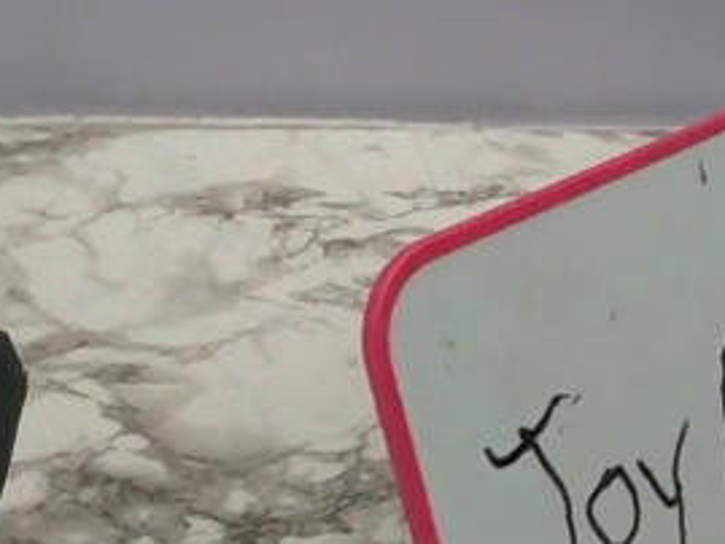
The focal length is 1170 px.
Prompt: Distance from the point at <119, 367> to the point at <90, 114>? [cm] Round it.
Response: 23 cm

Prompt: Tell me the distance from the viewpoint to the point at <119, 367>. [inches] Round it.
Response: 24 in

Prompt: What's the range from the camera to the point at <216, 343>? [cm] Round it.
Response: 63 cm

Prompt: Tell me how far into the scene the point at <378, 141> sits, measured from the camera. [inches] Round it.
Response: 31 in

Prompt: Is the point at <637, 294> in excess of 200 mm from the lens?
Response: yes

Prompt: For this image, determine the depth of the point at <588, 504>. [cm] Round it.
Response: 34 cm

